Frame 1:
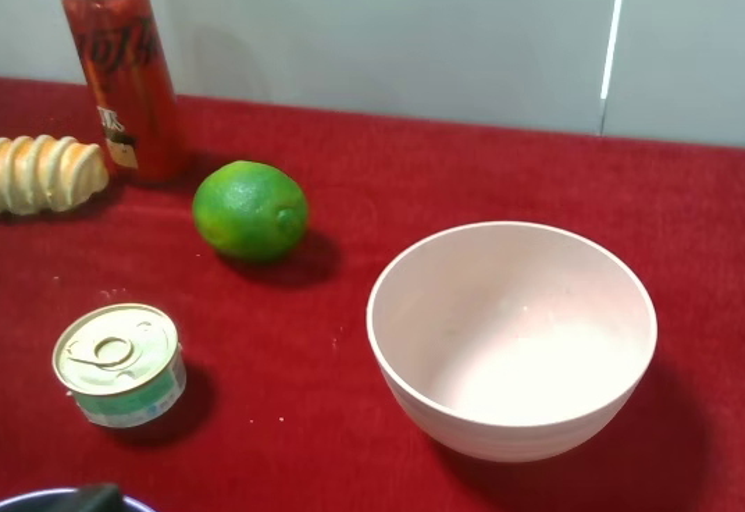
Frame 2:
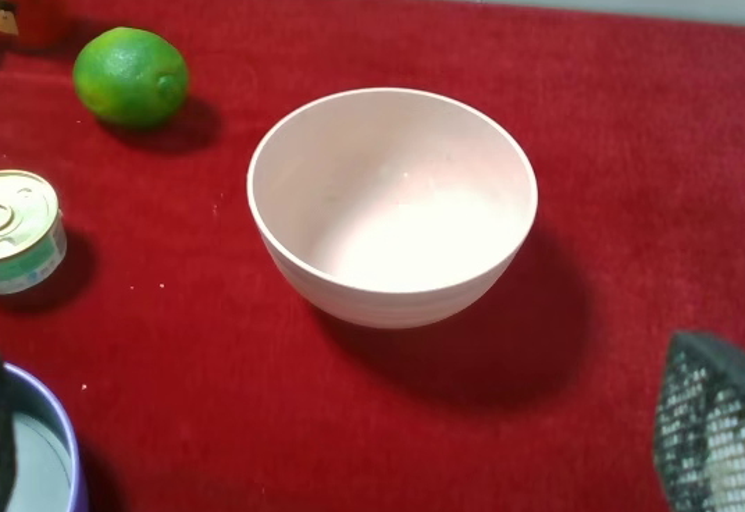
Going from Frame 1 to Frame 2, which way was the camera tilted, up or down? down
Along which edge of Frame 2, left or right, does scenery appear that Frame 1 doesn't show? right
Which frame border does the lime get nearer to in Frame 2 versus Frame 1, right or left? left
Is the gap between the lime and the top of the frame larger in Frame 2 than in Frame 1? no
